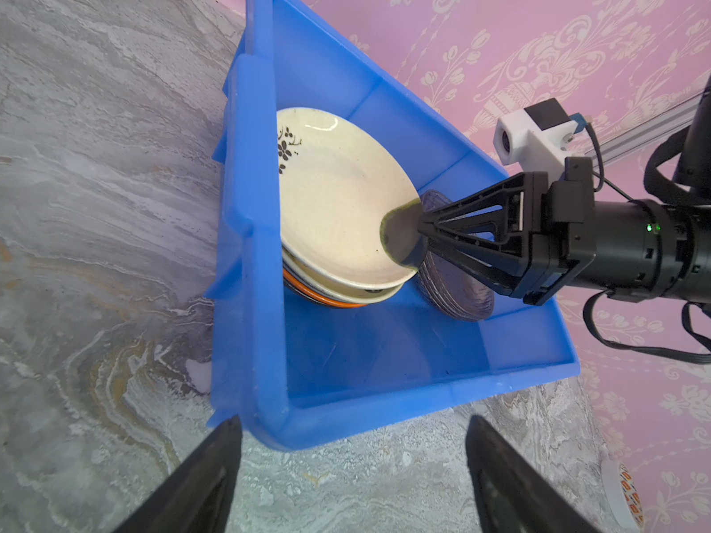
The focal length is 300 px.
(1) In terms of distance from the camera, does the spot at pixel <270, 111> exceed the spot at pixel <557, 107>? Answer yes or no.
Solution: no
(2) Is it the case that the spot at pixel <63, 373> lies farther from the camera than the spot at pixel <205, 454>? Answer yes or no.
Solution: yes
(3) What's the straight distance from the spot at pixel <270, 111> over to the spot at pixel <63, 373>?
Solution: approximately 5.9 in
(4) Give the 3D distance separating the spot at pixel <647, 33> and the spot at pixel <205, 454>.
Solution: approximately 26.9 in
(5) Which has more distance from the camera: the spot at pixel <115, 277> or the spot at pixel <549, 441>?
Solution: the spot at pixel <549, 441>
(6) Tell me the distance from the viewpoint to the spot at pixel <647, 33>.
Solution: approximately 16.9 in
